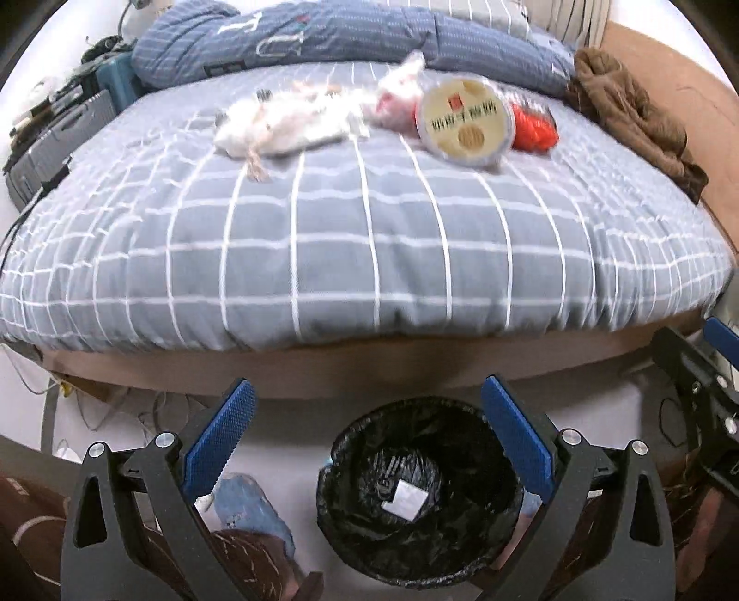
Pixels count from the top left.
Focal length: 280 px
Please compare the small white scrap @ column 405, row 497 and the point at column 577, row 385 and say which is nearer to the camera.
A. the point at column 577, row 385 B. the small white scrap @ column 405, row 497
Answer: B.
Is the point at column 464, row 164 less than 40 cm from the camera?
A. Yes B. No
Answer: A.
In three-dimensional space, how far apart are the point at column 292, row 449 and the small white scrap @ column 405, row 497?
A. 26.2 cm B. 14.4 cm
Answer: A.
